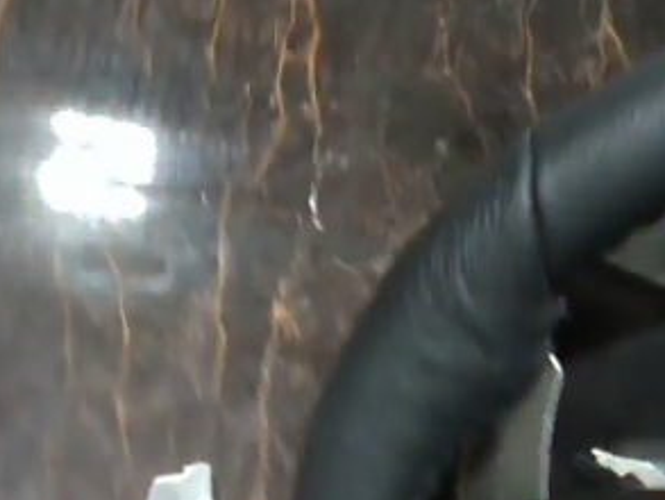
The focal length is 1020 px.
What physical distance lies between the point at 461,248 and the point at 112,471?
204 millimetres

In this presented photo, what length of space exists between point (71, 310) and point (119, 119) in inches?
3.68

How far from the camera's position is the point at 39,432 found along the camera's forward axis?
371 millimetres

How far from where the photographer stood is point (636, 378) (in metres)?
0.284

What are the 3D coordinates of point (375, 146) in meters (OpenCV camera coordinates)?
(0.019, -0.046, 0.458)

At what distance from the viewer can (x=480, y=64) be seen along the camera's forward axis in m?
0.489

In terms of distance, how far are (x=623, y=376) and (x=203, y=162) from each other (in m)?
0.215

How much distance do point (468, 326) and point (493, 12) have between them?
318mm

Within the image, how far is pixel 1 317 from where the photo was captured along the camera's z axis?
0.390m

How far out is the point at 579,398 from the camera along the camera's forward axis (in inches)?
11.40

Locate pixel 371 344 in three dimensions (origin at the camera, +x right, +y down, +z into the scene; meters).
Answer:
(0.008, 0.021, 0.228)

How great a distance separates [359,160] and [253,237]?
6.2 centimetres

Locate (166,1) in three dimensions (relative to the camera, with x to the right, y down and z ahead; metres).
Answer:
(-0.077, -0.117, 0.477)

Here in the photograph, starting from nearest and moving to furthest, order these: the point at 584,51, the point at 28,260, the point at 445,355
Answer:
the point at 445,355
the point at 28,260
the point at 584,51

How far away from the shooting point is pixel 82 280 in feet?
1.323

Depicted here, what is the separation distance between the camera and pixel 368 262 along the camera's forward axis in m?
0.429

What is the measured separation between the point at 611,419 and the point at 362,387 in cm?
9.0

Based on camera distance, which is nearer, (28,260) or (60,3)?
(28,260)

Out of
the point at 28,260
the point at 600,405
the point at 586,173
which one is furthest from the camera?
the point at 28,260

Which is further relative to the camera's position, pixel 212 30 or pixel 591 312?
pixel 212 30

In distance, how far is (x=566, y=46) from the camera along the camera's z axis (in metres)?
0.502

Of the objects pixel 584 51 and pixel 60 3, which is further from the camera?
pixel 584 51

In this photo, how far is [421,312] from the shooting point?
221 millimetres
